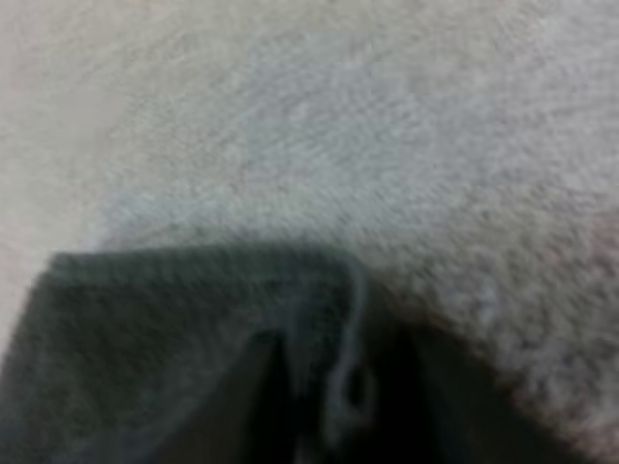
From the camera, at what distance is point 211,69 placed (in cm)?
14.2

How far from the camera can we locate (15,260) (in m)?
0.210

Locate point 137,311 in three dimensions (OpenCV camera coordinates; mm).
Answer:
(-43, 17, 142)

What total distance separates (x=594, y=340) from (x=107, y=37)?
0.146 m

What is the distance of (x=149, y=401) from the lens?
0.139 m

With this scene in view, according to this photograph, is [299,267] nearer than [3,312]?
Yes

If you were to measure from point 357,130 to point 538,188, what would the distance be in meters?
0.037

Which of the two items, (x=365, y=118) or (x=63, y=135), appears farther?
(x=63, y=135)

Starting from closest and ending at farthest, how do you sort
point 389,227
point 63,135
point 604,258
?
point 604,258 < point 389,227 < point 63,135

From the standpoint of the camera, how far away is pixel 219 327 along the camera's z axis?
0.432ft

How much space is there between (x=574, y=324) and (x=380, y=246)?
0.038 m

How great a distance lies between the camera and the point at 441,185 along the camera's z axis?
0.350 ft

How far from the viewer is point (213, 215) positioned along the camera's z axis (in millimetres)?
146

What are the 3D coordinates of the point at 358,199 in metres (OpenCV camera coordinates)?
(0.008, -0.008, 0.118)

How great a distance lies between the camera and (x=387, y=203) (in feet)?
0.374

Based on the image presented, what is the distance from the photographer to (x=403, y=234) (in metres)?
0.112

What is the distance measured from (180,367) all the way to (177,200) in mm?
44

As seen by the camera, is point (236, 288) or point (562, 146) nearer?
point (562, 146)

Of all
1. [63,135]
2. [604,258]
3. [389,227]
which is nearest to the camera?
[604,258]

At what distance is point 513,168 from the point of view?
0.098 m

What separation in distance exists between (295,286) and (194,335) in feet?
0.095

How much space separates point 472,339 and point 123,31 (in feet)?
0.408

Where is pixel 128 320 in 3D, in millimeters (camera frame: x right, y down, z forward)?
(-46, 19, 143)
